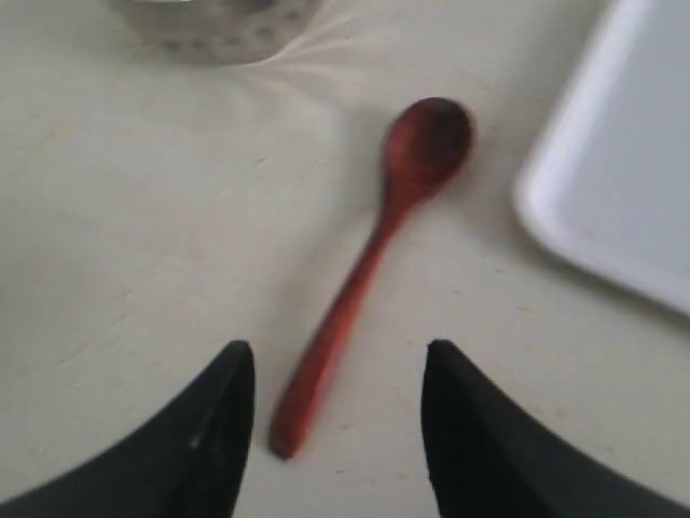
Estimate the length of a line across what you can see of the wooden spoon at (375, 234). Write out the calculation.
Physical span ≈ 16.6 cm
Endpoints: (277, 406), (452, 102)
Span in the image = √((452 − 277)² + (406 − 102)²) = 351 px
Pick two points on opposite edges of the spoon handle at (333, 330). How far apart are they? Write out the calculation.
Physical span ≈ 11.3 cm
Endpoints: (277, 454), (389, 210)
Span in the image = √((389 − 277)² + (454 − 210)²) = 268 px
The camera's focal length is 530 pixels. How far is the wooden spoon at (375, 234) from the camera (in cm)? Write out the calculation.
Depth = focal length × physical span ÷ span in the image = 530 × 16.6 ÷ 351 = 25.1 cm
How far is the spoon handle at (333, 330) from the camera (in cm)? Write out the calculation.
Depth = focal length × physical span ÷ span in the image = 530 × 11.3 ÷ 268 = 22.3 cm
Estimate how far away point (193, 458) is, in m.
0.073
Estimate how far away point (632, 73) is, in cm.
27.5
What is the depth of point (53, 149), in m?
0.312
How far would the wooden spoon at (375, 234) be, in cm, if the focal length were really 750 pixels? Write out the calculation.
Depth = focal length × physical span ÷ span in the image = 750 × 16.6 ÷ 351 = 35.5 cm
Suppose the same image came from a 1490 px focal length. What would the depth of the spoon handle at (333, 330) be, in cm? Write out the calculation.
Depth = focal length × physical span ÷ span in the image = 1490 × 11.3 ÷ 268 = 62.8 cm
